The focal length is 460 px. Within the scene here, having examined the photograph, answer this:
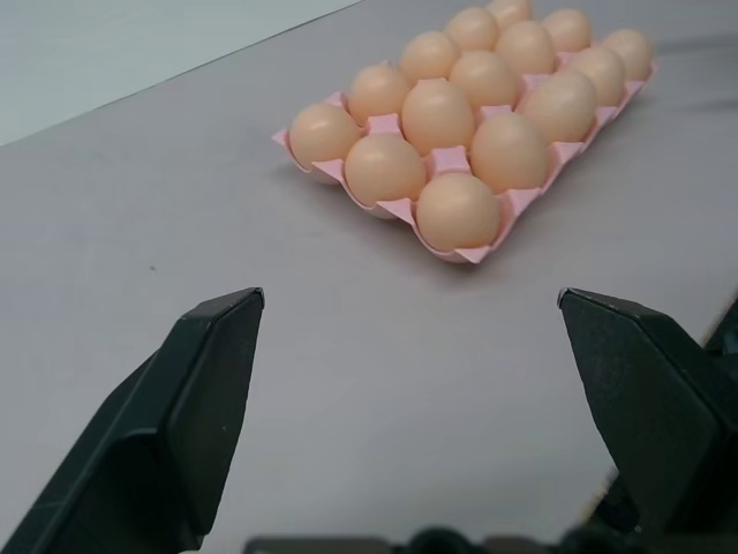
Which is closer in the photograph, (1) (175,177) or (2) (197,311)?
(2) (197,311)

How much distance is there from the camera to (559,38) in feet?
0.973

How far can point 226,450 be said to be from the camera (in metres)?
0.077

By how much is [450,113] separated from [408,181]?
4.8 cm

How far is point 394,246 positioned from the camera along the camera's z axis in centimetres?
24.0

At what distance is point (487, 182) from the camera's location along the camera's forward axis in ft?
0.761

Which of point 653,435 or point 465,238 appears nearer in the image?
point 653,435

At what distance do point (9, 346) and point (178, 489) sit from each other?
0.196m

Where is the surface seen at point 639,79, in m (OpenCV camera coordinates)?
(0.169, -0.126, 0.282)

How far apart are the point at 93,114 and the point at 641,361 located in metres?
0.356

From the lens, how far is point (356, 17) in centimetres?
39.6

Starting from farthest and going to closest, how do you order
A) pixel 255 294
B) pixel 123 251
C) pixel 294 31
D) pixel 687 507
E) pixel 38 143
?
pixel 294 31
pixel 38 143
pixel 123 251
pixel 255 294
pixel 687 507

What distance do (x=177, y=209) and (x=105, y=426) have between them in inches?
8.48

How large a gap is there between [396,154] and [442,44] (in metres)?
0.101

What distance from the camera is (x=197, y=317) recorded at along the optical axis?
76mm

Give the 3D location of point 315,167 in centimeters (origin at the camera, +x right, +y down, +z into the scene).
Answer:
(-2.8, -5.8, 23.5)

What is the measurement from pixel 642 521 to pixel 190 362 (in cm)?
7.5

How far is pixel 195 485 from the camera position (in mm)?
65

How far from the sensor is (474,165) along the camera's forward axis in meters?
0.234

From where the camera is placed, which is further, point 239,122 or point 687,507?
point 239,122

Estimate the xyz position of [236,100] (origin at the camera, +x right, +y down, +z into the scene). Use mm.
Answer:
(-94, -126, 319)

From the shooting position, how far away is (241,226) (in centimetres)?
24.6

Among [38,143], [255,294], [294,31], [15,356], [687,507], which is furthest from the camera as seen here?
[294,31]
